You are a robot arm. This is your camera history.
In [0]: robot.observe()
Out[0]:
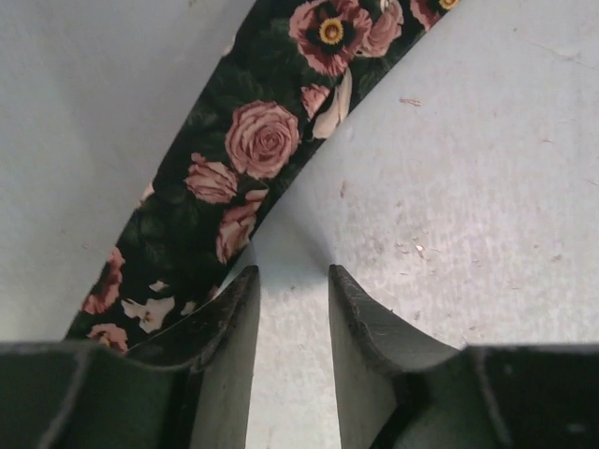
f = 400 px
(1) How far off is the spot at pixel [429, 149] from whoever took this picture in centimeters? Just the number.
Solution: 14.1
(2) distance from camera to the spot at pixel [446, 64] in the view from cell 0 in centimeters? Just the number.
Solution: 13.3
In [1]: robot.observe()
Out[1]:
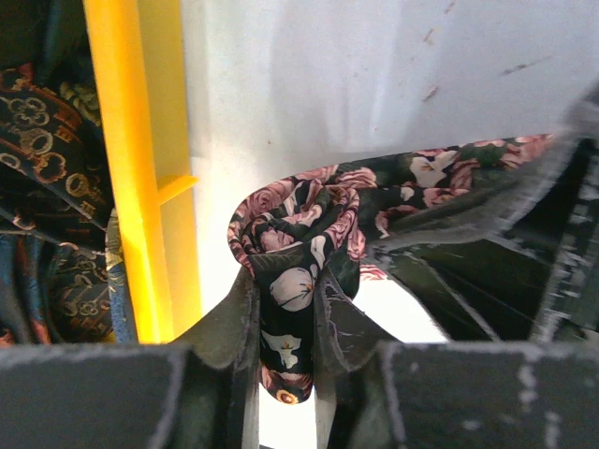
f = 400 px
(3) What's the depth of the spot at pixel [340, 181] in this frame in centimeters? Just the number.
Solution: 16.2
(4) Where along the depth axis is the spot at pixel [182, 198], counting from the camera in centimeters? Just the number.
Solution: 19.4
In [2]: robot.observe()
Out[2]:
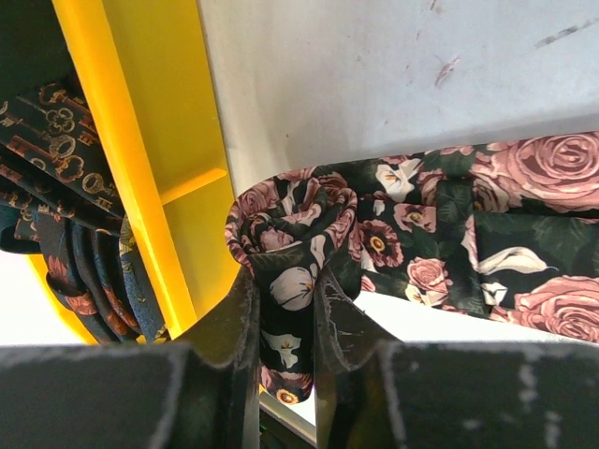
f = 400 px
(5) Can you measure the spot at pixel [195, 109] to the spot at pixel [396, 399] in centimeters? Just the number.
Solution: 17.2
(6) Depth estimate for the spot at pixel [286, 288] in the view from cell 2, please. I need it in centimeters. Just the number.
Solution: 11.6
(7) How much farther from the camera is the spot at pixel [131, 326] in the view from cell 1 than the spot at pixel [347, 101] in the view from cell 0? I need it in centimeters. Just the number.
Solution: 3.7
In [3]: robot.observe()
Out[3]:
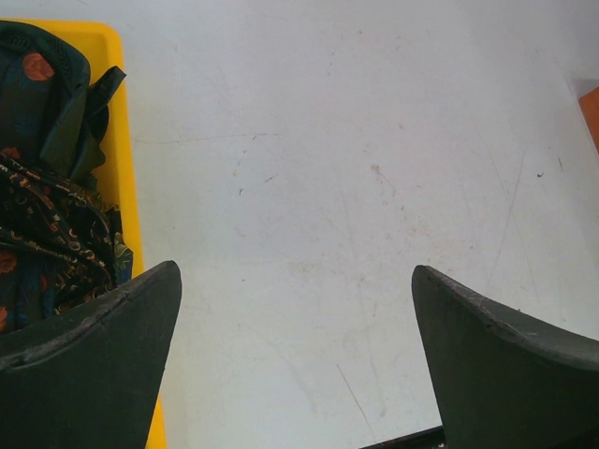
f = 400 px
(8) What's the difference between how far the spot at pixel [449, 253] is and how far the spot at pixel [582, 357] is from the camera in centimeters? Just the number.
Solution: 37.9
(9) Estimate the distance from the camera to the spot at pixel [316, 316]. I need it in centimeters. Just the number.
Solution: 37.8
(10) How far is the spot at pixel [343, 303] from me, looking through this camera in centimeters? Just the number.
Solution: 38.9
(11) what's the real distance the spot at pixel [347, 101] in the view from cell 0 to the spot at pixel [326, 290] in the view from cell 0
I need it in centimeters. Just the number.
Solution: 7.1
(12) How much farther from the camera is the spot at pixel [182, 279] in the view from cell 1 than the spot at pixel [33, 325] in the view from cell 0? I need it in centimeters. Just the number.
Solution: 5.4
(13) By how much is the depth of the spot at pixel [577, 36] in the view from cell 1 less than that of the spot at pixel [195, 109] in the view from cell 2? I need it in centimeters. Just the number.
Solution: 4.0
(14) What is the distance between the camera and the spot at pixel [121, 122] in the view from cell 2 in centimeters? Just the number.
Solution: 14.6
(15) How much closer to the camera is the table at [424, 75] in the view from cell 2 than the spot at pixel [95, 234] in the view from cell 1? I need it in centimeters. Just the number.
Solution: 3.5
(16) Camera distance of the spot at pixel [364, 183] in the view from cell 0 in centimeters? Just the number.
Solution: 14.4
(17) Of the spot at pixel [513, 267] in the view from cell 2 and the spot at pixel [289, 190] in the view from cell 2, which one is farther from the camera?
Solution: spot at pixel [289, 190] in the view from cell 2
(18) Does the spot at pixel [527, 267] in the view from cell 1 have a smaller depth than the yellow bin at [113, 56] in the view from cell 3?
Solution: Yes.
